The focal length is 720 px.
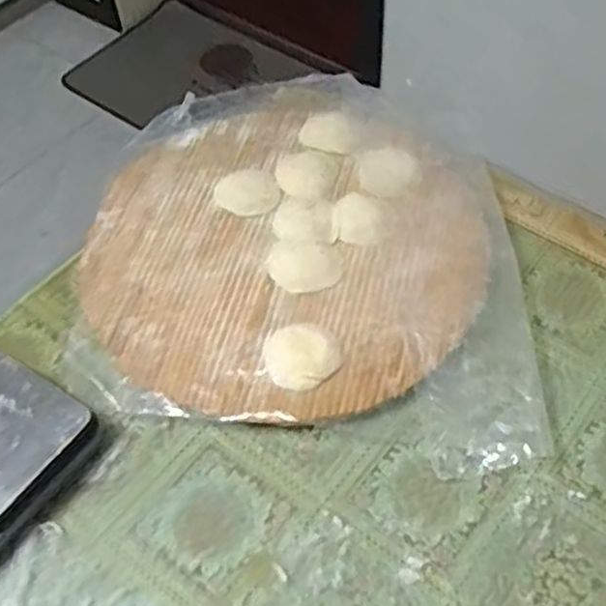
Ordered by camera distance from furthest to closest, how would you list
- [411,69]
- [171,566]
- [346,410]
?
[411,69], [346,410], [171,566]

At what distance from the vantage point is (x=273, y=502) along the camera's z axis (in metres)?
0.591

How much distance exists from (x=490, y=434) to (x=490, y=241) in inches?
7.88

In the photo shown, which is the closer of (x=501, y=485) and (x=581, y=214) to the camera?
(x=501, y=485)

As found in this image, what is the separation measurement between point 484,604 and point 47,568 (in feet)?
1.127

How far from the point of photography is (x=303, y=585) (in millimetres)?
542

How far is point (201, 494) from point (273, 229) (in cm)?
27.6

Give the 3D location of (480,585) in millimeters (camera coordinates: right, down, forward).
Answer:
(139, 221, 538)

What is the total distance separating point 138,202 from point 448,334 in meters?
0.354

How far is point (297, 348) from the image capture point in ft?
2.112

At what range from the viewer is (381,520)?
572 mm

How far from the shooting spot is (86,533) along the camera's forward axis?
0.583 meters

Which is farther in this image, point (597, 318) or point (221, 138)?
point (221, 138)

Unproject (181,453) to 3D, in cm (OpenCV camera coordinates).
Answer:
(-10.4, 13.2, 62.5)

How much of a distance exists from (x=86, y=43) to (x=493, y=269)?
1841 millimetres

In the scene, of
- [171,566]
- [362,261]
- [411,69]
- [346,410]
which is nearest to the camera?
[171,566]

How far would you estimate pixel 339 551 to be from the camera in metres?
0.558

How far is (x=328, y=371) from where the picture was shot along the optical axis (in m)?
0.632

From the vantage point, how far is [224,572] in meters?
0.558

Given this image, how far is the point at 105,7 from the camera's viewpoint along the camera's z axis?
226.1cm

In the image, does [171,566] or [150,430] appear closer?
[171,566]

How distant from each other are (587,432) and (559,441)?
0.088 ft

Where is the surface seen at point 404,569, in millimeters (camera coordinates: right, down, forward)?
(80, 210, 545)
